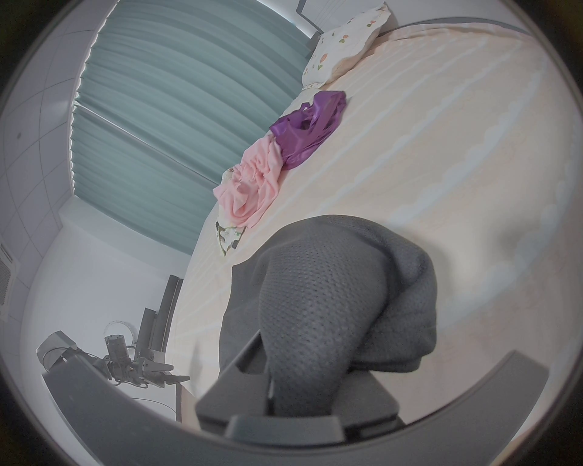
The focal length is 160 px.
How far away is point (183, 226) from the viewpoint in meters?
2.07

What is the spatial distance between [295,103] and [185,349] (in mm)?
1268

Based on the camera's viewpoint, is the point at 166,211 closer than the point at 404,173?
No

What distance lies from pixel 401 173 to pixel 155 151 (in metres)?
2.12

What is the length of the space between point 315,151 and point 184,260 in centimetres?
293.5

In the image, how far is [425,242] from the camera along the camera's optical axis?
90 millimetres

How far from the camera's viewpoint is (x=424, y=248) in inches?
3.48

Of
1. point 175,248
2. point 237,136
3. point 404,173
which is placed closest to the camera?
point 404,173

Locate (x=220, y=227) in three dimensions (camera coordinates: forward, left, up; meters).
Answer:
(0.428, 0.201, 0.018)

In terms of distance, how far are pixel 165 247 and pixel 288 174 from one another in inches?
114.78

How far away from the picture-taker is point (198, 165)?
1488 mm

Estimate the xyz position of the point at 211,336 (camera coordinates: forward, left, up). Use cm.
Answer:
(29.2, 17.9, -23.2)

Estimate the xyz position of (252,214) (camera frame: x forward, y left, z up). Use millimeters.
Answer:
(346, 85, 43)

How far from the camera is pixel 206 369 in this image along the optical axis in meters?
0.24

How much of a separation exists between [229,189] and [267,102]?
1353 millimetres

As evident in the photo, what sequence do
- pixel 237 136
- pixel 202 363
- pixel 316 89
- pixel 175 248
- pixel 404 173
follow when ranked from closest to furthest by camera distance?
pixel 404 173 < pixel 202 363 < pixel 316 89 < pixel 237 136 < pixel 175 248

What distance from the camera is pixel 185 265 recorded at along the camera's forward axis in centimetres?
239.6

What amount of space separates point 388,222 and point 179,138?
6.246ft

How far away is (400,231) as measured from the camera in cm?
10.8

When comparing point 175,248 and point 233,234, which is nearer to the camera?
point 233,234

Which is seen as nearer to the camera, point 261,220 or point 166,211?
point 261,220

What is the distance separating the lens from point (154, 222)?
1.93 metres

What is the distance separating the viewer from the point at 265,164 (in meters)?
0.36
